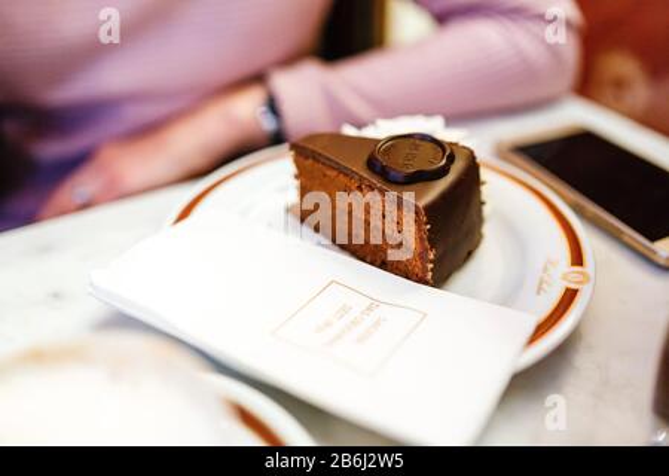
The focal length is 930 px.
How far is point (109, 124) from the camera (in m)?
0.564
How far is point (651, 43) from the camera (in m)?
0.631
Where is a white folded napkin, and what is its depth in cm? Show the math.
Position in the image: (323, 325)
Edges: (118, 259), (504, 387)
Size in the image = √((504 − 118)² + (387 − 259)²) = 407 px
True size ≈ 15.5 cm
Distance = focal length × true size / size in the image = 930 × 15.5 / 407 = 35.4 cm
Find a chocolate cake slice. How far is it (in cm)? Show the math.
Position in the image: (400, 191)
Edges: (293, 158), (480, 234)
Size in the image = √((480 − 293)² + (234 − 158)²) = 202 px
True size ≈ 8.8 cm
Distance = focal length × true size / size in the image = 930 × 8.8 / 202 = 40.5 cm
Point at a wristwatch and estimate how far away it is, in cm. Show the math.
Position in the image: (271, 121)
Edges: (268, 95), (277, 143)
Size in the image = √((277 − 268)² + (143 − 95)²) = 49 px
True size ≈ 2.9 cm
Distance = focal length × true size / size in the image = 930 × 2.9 / 49 = 55.0 cm
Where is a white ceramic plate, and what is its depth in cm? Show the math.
Position in the image: (495, 271)
Edges: (204, 179), (593, 277)
Size in the image = √((593 − 204)² + (277 − 179)²) = 401 px
True size ≈ 18.1 cm
Distance = focal length × true size / size in the image = 930 × 18.1 / 401 = 42.0 cm
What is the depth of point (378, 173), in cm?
40.4
